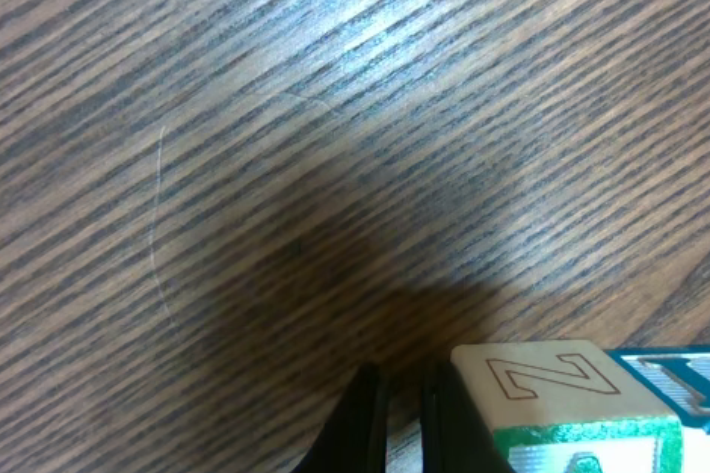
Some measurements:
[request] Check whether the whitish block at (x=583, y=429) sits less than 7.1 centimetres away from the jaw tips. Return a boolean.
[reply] True
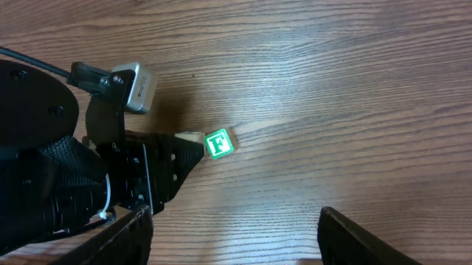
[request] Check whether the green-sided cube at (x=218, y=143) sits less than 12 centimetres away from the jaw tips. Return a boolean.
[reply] False
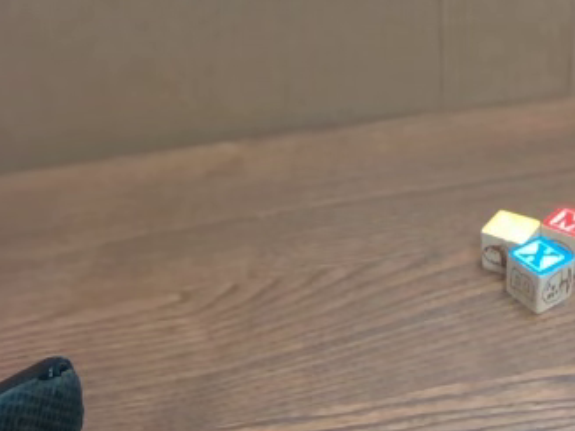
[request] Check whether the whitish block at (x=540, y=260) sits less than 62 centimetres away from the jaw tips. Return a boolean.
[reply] True
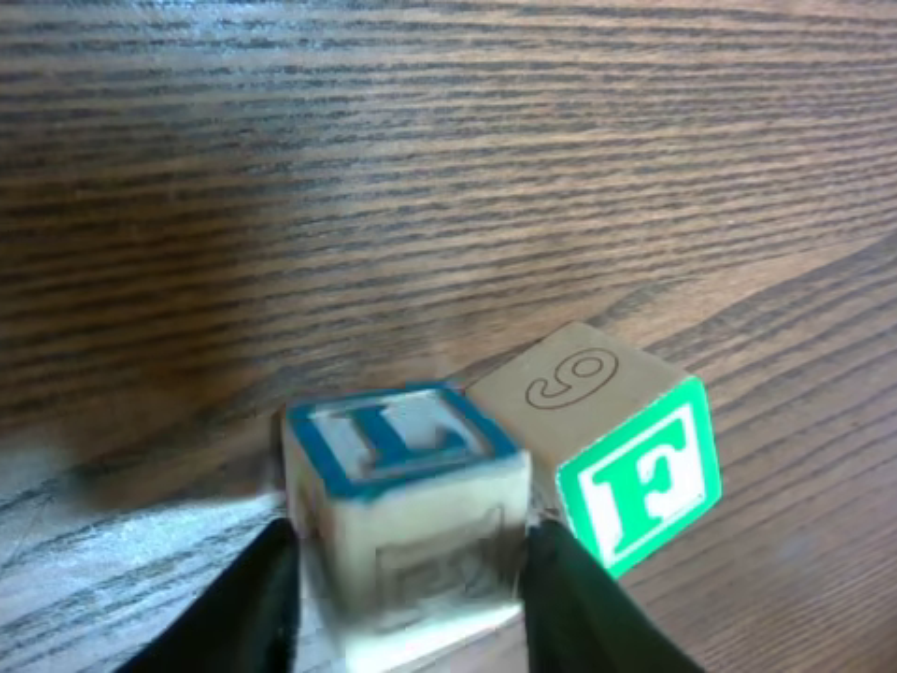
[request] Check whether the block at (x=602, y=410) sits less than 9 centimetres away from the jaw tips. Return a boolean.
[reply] True
